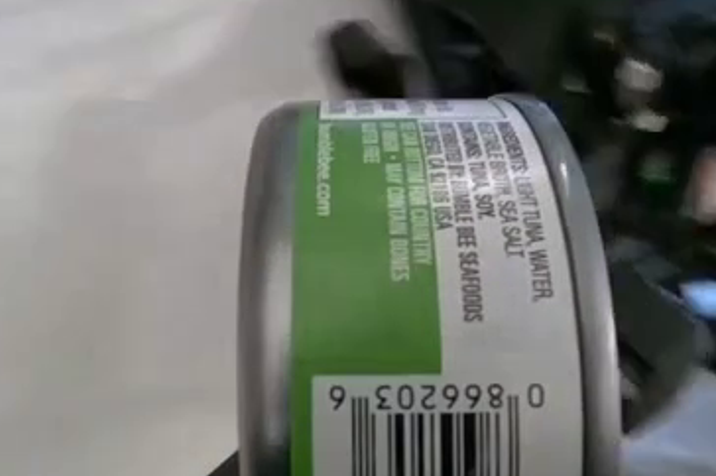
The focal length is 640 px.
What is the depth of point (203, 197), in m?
0.301
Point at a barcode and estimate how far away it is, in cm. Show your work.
Location: (435, 473)
Edges: (353, 463), (519, 461)
Apparent span = √((519 − 353)² + (463 − 461)²) = 166 px
Physical span ≈ 1.5 cm
Distance from the camera = focal length × physical span ÷ apparent span = 640 × 1.5 ÷ 166 = 5.8 cm
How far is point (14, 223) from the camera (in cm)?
22.6
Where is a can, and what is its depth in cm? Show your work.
Location: (396, 447)
Edges: (238, 390), (618, 387)
Apparent span = √((618 − 238)² + (390 − 387)²) = 380 px
Physical span ≈ 3.5 cm
Distance from the camera = focal length × physical span ÷ apparent span = 640 × 3.5 ÷ 380 = 5.9 cm
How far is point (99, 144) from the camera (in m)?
0.259
